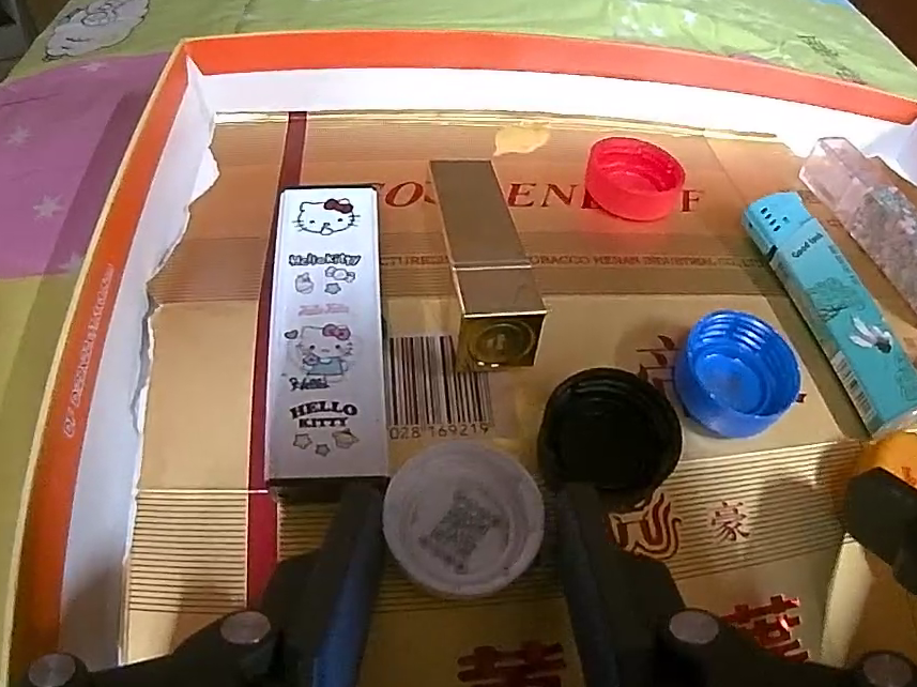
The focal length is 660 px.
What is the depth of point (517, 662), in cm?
11.5
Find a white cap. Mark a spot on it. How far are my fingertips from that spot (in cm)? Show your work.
Where the fingertips would meet: at (474, 503), depth ~ 13.1 cm
White cap: at (464, 522), depth ~ 12.1 cm
Forward = object depth - fingertip depth = 12.1 - 13.1 = -1.0 cm
Right of the fingertips ~ -0.2 cm
Down from the fingertips ~ 0.1 cm
Straight-line distance = sqrt(forward**2 + right**2 + down**2) = sqrt((-1.0)**2 + (-0.2)**2 + 0.1**2) = 1.0 cm
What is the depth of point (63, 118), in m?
0.202
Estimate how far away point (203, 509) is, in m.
0.125
